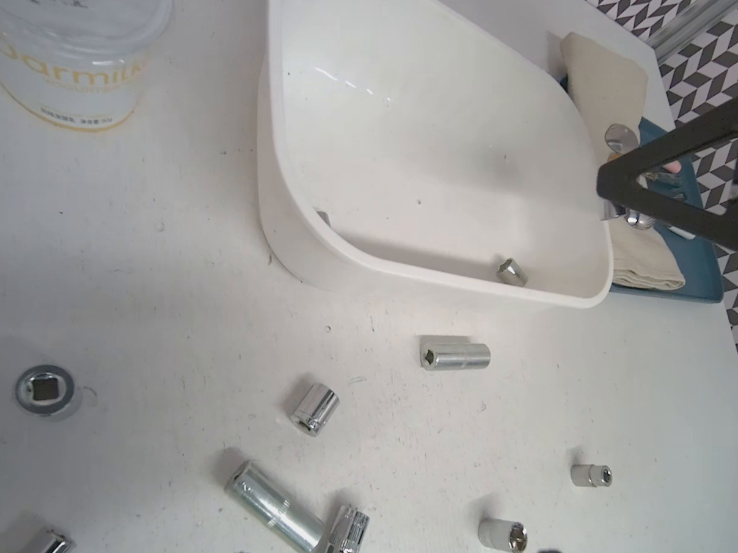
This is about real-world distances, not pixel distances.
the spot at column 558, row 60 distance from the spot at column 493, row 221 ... 30 centimetres
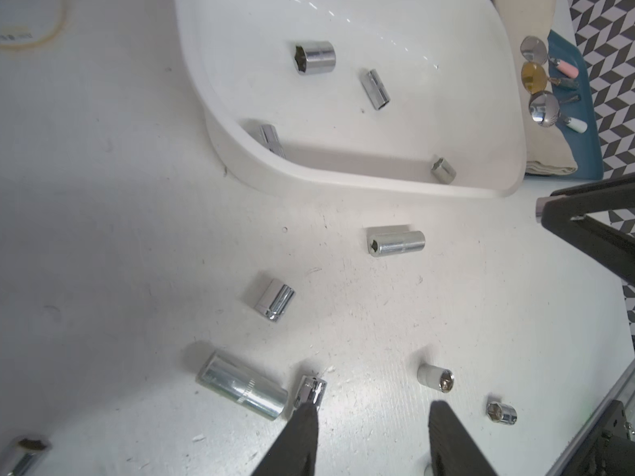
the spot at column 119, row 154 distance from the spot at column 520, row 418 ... 40 centimetres
